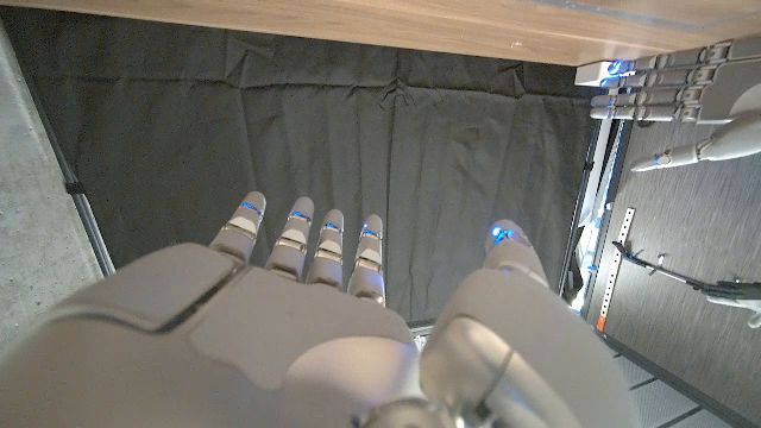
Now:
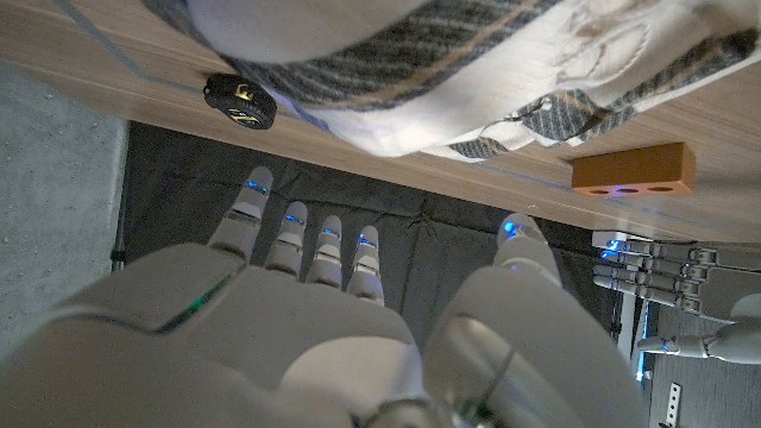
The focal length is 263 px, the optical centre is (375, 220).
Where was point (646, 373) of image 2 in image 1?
[607, 205]
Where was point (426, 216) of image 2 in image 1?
[401, 83]
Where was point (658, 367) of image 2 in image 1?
[619, 197]
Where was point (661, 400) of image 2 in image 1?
[616, 224]
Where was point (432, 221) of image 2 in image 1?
[408, 87]
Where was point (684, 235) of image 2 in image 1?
[673, 48]
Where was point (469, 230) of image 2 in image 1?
[448, 90]
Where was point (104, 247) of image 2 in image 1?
[53, 182]
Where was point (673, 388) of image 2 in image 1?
[628, 212]
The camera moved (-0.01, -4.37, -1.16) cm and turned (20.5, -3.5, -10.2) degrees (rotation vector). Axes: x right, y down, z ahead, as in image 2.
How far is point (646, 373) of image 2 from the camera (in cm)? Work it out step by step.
In image 1: (607, 205)
Lens distortion: small, but non-square pixels can throw off triangulation
Estimated depth ≈ 157.5 cm
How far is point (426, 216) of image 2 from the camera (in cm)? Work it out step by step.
In image 1: (401, 83)
Lens distortion: small, but non-square pixels can throw off triangulation
Estimated depth ≈ 78.4 cm
